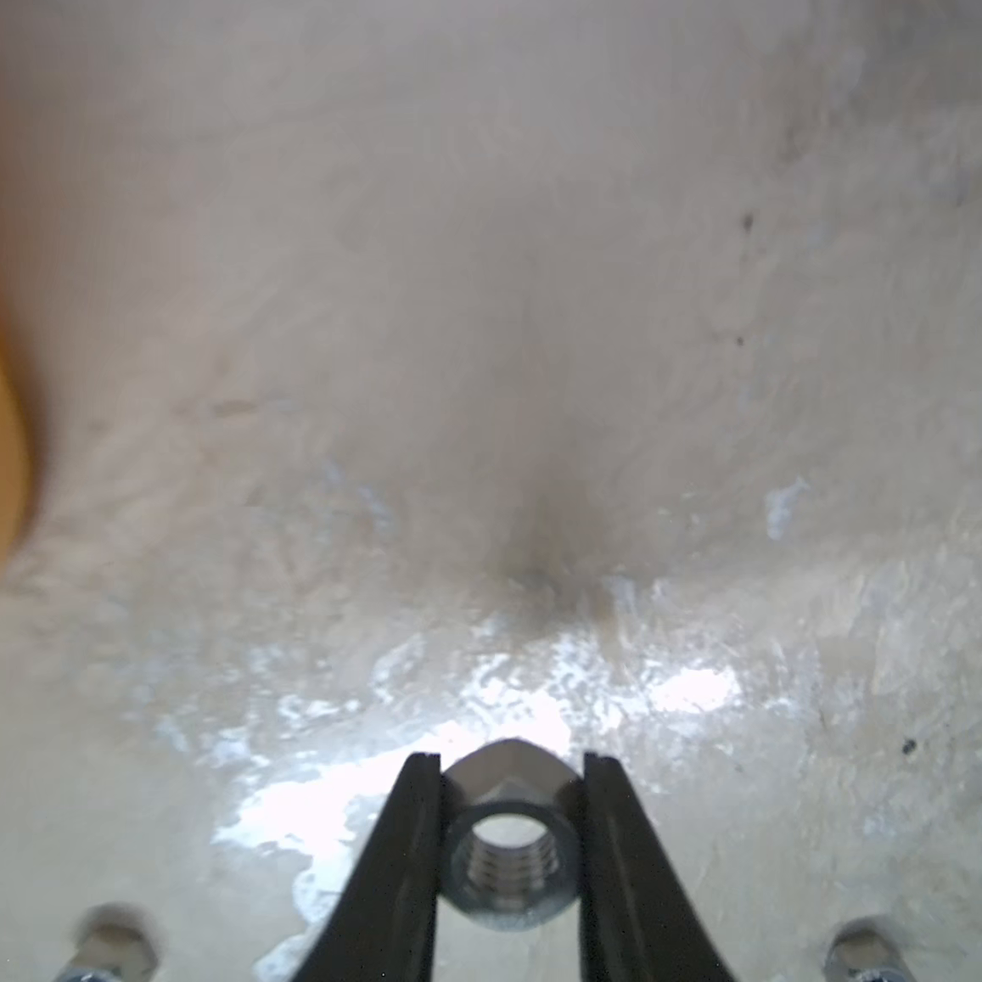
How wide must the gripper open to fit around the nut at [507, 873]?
1.8 cm
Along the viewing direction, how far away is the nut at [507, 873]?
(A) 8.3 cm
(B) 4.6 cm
A
